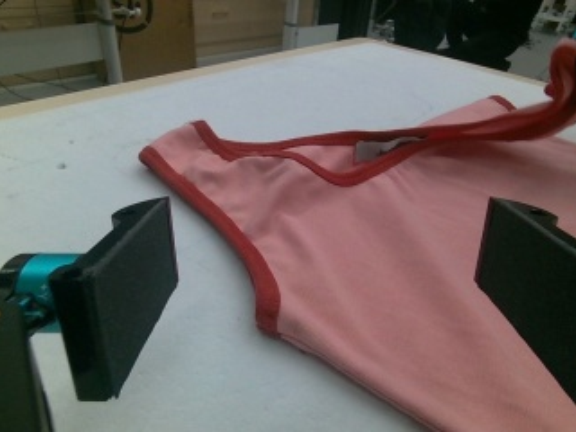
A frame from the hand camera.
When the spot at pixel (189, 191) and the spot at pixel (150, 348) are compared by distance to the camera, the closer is the spot at pixel (150, 348).
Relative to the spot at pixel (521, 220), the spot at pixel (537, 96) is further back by 37.3 cm.
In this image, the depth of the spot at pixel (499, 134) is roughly 27.5 cm.
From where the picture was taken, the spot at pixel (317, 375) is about 14.1 cm away.
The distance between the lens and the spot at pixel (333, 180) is 24.1 cm.
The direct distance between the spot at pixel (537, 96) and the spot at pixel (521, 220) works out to 46.9 cm.
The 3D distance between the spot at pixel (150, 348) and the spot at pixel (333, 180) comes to 14.4 cm.
